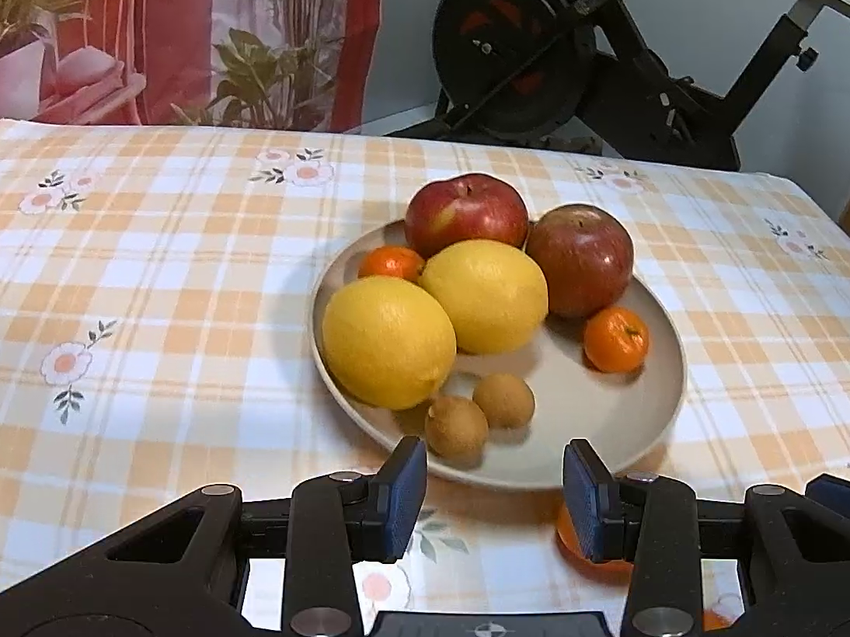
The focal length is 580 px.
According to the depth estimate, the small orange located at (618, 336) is 29.9 cm from the camera.
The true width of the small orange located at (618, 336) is 3.6 cm.
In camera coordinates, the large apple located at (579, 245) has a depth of 30.6 cm.
